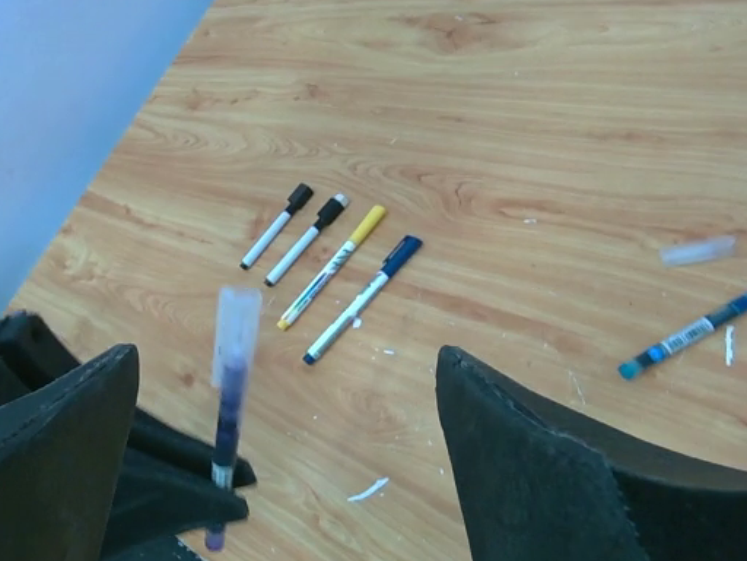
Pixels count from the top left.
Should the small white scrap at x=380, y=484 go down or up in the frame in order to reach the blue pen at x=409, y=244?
Up

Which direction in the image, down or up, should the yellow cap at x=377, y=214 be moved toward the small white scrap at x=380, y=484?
Down

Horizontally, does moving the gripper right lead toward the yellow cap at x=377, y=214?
Yep

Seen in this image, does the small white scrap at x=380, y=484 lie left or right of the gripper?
Right

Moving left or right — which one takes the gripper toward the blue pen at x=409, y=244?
Right

